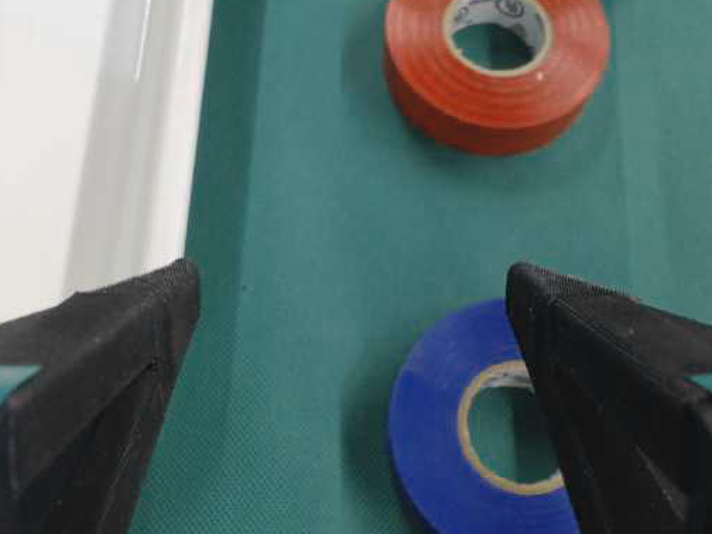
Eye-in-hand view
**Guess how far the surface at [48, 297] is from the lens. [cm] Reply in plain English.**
27.0 cm.

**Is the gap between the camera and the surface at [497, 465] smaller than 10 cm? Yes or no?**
No.

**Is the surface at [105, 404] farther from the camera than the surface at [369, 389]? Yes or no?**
No.

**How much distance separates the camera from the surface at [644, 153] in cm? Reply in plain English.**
The depth is 30.5 cm.

